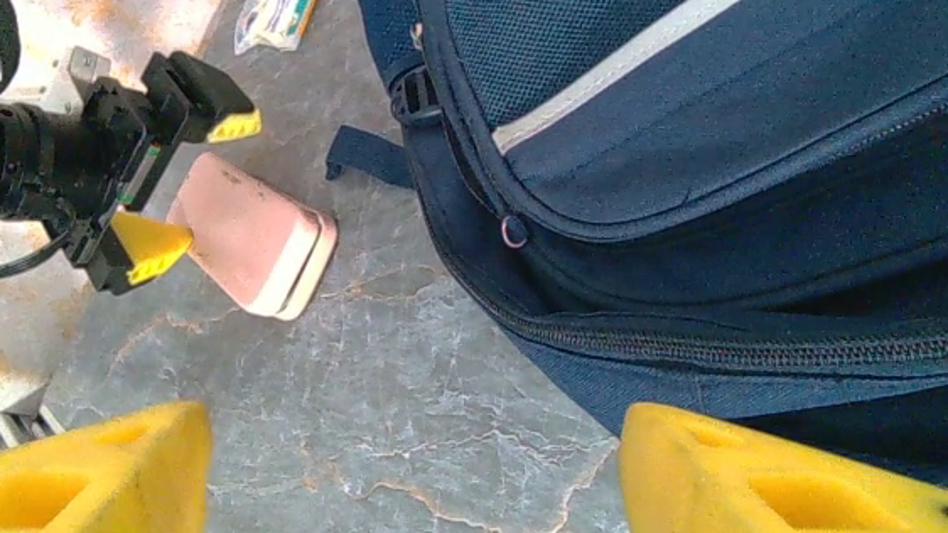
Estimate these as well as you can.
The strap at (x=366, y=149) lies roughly 30 centimeters from the fingertips.
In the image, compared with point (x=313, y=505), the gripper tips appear higher.
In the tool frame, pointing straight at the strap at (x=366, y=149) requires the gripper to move down.
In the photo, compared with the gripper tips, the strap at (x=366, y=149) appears higher.
